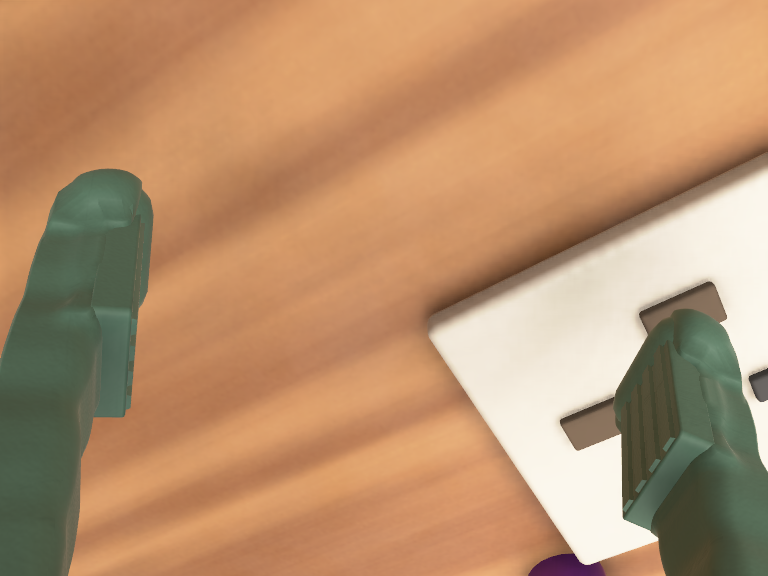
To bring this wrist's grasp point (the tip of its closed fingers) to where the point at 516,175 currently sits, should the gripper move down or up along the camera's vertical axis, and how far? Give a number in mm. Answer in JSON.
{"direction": "up", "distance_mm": 30}

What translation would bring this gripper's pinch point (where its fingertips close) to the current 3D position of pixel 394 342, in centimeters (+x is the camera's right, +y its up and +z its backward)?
(-0.1, -1.3, -4.8)

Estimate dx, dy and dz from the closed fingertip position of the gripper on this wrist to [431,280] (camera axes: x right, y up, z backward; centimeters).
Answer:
(0.9, 0.4, -3.8)

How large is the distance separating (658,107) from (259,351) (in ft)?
0.397

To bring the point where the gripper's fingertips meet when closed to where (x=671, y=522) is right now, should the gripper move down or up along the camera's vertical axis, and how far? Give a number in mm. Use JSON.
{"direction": "down", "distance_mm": 35}

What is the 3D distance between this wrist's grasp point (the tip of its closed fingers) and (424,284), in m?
0.040

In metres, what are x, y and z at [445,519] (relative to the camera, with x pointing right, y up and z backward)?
(0.021, -0.078, -0.220)

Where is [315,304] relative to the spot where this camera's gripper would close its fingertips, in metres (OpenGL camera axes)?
(-0.022, -0.002, -0.042)

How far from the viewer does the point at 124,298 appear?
3.75 inches

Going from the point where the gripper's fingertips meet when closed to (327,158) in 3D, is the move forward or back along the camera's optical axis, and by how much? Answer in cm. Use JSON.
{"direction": "forward", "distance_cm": 2.2}

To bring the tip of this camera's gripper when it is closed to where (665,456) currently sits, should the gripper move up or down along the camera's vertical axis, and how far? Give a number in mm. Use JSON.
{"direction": "down", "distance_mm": 25}

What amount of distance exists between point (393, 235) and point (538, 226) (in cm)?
3.7

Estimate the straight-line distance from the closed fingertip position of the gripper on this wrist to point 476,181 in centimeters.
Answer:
4.2

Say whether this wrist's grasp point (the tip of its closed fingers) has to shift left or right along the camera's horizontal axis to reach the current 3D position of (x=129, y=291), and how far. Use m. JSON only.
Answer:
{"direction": "left", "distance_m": 0.042}

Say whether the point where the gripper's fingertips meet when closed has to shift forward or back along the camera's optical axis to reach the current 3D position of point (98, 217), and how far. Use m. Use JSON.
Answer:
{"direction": "back", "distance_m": 0.026}

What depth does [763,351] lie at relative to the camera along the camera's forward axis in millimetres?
173

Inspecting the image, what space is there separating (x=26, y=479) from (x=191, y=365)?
12.2 cm

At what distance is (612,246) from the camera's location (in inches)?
6.24

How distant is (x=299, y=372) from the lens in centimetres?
19.0

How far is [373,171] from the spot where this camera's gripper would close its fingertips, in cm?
3.9
